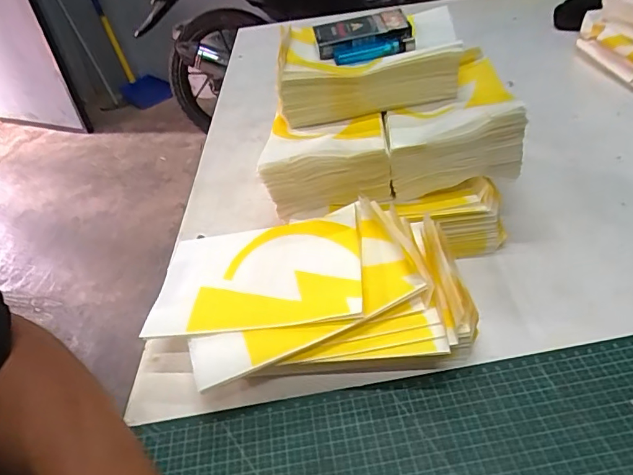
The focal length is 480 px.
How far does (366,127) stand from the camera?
0.471m

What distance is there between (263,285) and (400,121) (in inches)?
8.61

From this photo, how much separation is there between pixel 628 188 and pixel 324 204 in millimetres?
333

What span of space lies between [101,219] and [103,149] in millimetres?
827

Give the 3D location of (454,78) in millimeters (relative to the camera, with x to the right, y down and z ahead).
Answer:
(143, -164, 492)

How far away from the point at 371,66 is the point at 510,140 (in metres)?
0.153

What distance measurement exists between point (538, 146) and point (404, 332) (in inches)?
15.13

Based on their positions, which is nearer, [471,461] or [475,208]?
[471,461]

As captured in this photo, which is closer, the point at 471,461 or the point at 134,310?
the point at 471,461

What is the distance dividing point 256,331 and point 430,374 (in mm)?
134

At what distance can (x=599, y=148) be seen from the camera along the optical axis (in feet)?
1.927

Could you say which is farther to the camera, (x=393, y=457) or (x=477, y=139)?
(x=477, y=139)

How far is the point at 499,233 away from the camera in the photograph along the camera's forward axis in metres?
0.451

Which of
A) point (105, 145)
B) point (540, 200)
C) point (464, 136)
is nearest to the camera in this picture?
point (464, 136)

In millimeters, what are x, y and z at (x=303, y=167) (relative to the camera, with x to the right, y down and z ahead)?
(-11, -63, 427)

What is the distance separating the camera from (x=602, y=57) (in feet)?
2.539

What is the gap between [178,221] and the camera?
1794mm

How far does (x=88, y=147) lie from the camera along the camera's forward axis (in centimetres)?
261.5

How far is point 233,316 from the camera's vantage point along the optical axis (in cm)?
36.7

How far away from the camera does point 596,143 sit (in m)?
0.599

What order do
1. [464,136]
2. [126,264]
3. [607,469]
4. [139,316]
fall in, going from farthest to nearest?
[126,264]
[139,316]
[464,136]
[607,469]

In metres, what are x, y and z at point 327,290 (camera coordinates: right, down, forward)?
(0.009, 0.041, 0.364)

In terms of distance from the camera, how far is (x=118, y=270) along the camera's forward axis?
5.356 ft
